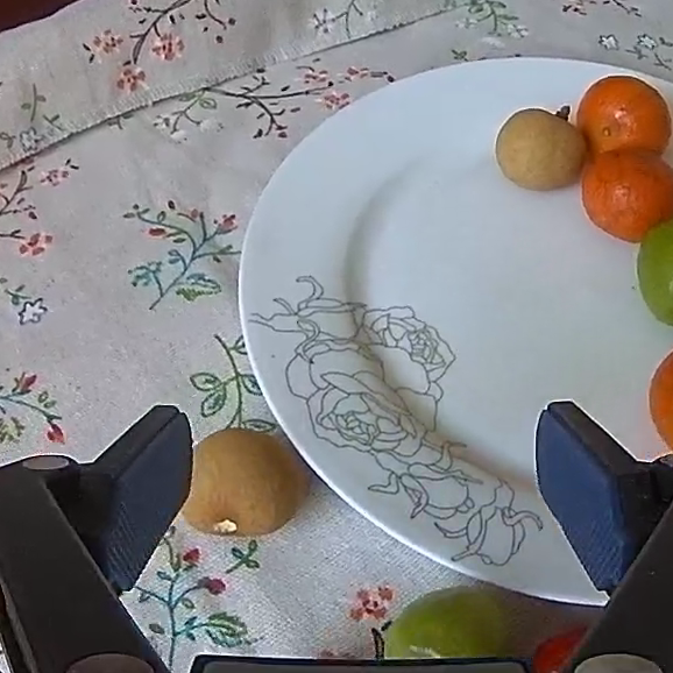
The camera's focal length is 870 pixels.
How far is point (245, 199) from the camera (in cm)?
28.8
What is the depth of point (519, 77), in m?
0.316
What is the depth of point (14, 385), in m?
0.235
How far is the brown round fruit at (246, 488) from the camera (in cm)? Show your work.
Real size ≈ 2.6 cm
Edges: (239, 534), (256, 430)
Size in the image = sqrt((256 - 239)^2 + (534 - 430)^2) = 105 px
Distance from the camera = focal length * real size / size in the image = 870 * 2.6 / 105 = 21.5 cm
